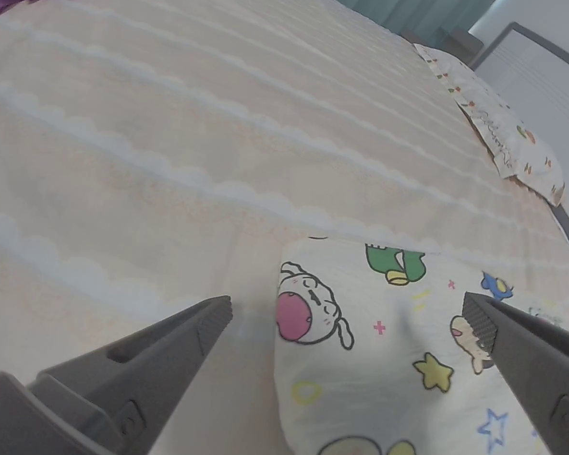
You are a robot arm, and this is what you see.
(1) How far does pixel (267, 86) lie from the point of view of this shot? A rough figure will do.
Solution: 0.23m.
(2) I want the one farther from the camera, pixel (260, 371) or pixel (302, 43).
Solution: Pixel (302, 43).
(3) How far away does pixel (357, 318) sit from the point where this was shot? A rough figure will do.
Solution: 0.12m.
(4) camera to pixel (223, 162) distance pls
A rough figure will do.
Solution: 0.17m.
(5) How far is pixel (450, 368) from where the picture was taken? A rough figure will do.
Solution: 0.10m.
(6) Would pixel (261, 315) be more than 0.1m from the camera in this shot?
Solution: Yes.
